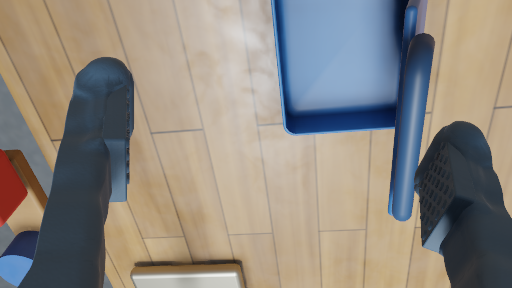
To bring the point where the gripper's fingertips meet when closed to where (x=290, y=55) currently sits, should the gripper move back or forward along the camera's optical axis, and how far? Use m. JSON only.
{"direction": "forward", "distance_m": 0.233}

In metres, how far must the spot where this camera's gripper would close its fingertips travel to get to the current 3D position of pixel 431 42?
0.102

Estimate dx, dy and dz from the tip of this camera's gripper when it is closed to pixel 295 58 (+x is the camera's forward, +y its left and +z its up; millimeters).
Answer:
(235, -28, 75)

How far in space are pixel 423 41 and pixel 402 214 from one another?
10.4 centimetres

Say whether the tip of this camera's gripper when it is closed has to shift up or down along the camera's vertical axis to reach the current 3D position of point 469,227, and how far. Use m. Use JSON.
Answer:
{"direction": "down", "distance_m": 0.028}

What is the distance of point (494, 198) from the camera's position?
10.7 centimetres

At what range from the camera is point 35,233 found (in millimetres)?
497

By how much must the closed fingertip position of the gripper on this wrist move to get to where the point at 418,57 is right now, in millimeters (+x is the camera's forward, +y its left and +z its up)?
(48, -67, 34)

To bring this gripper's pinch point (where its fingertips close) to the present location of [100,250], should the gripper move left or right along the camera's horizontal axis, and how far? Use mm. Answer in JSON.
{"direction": "left", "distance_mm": 39}

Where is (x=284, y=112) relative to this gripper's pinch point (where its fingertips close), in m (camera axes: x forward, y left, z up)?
(0.227, -0.017, 0.023)

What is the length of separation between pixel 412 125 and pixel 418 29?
2.36 inches

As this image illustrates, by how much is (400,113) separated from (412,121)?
2.7cm

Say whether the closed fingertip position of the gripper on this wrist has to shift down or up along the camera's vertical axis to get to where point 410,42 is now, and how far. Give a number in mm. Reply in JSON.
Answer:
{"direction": "up", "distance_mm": 45}

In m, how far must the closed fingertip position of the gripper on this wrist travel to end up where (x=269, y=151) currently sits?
0.302

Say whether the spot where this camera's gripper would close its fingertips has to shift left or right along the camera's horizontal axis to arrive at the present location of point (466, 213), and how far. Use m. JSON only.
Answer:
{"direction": "right", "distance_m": 0.046}

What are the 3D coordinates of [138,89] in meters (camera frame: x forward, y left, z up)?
(0.403, 0.122, 0.057)

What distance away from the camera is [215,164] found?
0.452 meters

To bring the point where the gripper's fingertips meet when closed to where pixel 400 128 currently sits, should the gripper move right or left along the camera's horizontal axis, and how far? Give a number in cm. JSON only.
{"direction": "right", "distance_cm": 6.7}

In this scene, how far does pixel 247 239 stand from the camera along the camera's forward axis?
52.0 centimetres

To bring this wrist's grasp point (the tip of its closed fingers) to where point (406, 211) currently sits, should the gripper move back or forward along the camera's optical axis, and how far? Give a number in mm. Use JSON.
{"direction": "forward", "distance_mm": 97}
